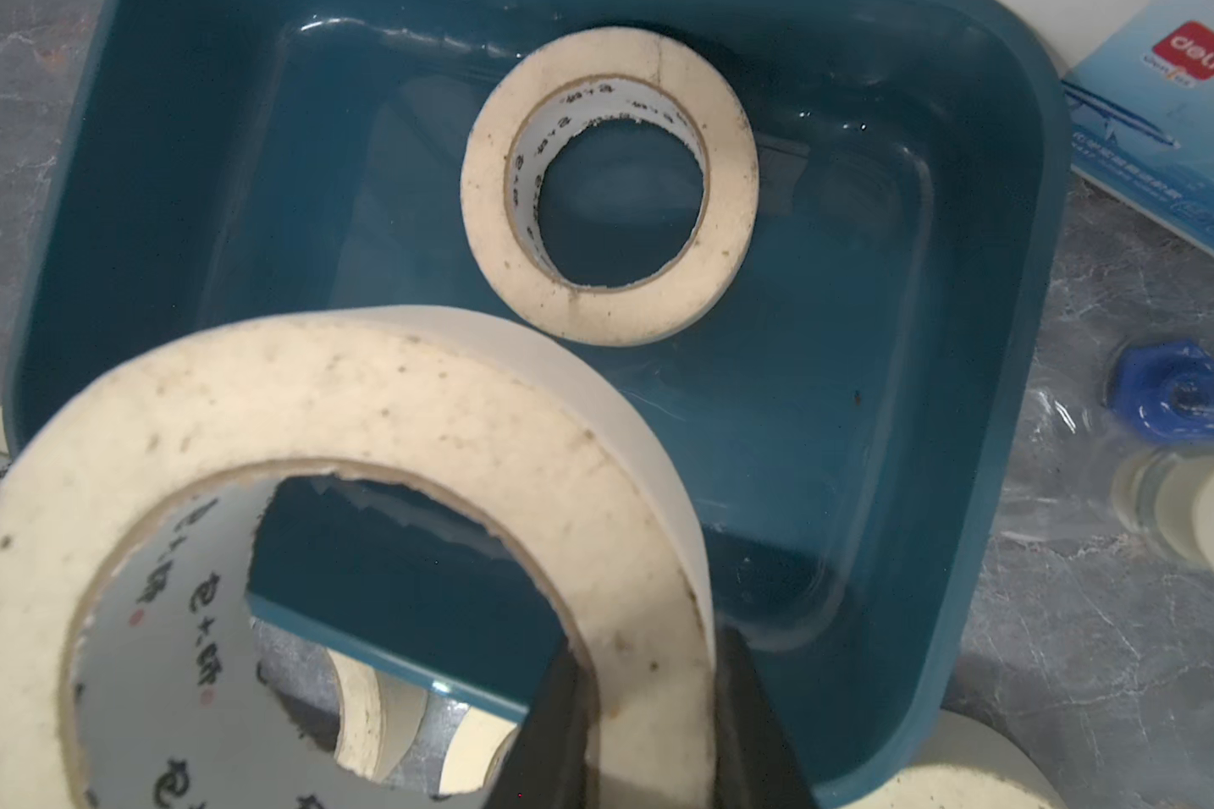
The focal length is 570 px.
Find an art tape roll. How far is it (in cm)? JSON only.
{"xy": [606, 74], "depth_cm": 22.1}
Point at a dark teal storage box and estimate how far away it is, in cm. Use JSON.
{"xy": [323, 10], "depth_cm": 27.3}
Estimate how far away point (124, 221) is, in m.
0.24
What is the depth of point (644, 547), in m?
0.07
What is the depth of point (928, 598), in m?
0.18
